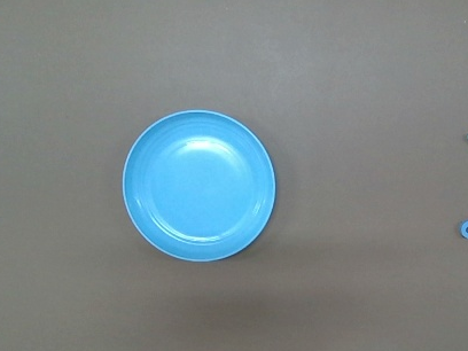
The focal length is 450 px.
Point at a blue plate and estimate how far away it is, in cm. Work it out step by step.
Position in the image: (199, 171)
Endpoints: (123, 185), (274, 185)
Apparent size = 274 - 123 = 151 px
True size: about 19.7 cm
Depth = focal length * true size / apparent size = 450 * 19.7 / 151 = 58.7 cm
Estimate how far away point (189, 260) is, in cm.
61.8
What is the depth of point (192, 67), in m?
0.576
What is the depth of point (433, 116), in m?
0.595
